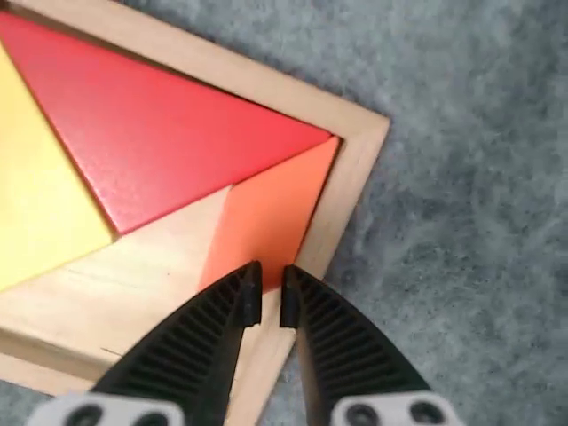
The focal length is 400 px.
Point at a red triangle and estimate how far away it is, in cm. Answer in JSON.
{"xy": [156, 139], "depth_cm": 12.0}
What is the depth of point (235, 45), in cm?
12.0
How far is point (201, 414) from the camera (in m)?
0.078
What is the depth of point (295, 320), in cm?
11.1
